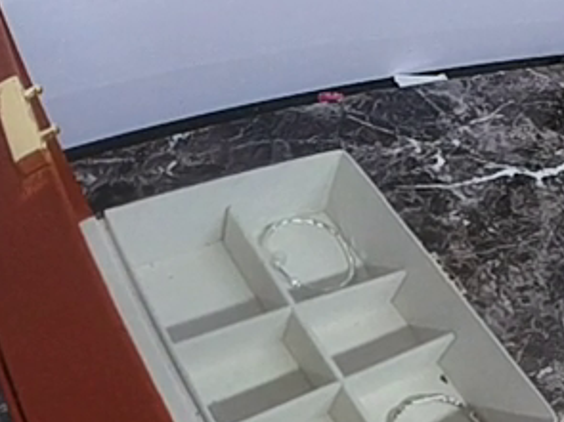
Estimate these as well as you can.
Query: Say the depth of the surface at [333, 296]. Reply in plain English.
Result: Measured from the camera, the surface at [333, 296] is 38.2 centimeters away.
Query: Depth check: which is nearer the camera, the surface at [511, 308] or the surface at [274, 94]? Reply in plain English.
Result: In the depth comparison of the surface at [511, 308] and the surface at [274, 94], the closer one is the surface at [511, 308].
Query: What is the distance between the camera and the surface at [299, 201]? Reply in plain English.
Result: From the lens, the surface at [299, 201] is about 44.7 centimeters away.
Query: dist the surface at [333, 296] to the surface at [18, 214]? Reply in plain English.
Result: Measured in 3D, the distance from the surface at [333, 296] to the surface at [18, 214] is 25.9 centimeters.
